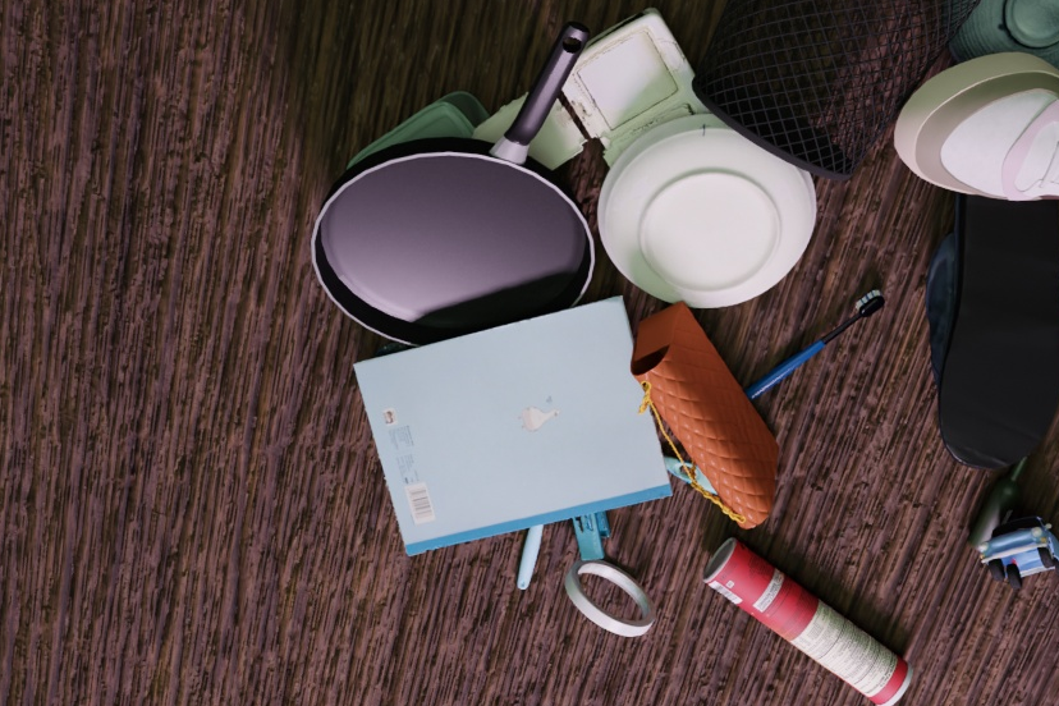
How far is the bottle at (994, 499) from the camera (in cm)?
106.8
